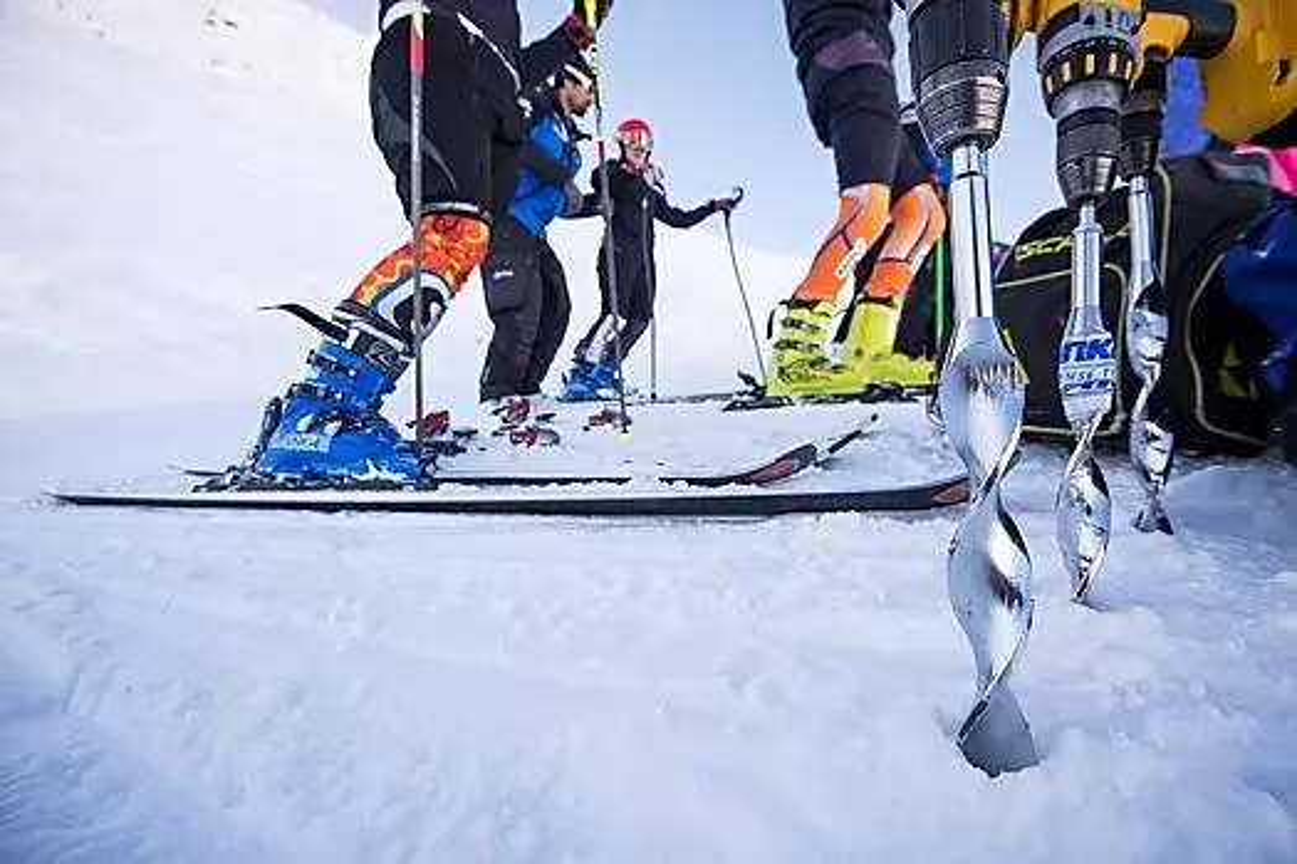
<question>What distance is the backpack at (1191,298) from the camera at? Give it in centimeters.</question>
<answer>153.0 cm</answer>
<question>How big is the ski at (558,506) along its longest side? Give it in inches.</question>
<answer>59.4 in</answer>
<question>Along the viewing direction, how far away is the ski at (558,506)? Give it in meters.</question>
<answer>1.561 m</answer>
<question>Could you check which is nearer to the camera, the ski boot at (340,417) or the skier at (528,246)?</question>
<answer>the ski boot</answer>
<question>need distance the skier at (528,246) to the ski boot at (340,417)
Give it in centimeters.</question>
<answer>184.2 cm</answer>
